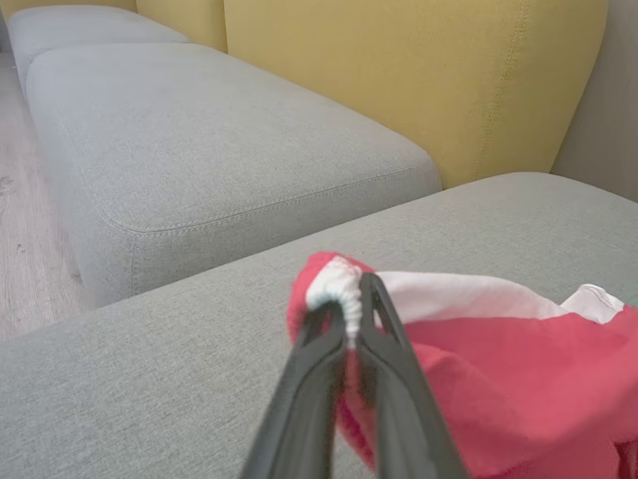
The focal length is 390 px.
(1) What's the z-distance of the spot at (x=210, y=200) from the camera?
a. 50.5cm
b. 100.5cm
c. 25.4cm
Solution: a.
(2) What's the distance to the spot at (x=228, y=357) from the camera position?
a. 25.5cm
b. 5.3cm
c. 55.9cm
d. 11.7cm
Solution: a.
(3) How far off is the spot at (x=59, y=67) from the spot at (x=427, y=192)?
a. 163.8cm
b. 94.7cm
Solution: b.
